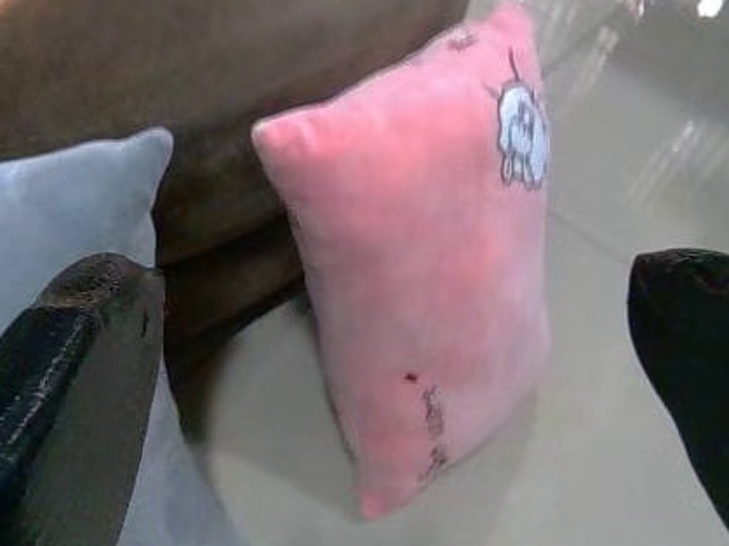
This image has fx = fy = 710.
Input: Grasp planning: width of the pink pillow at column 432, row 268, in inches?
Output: 7.8 inches wide.
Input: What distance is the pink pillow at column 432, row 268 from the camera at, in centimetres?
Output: 50.1 centimetres or so.
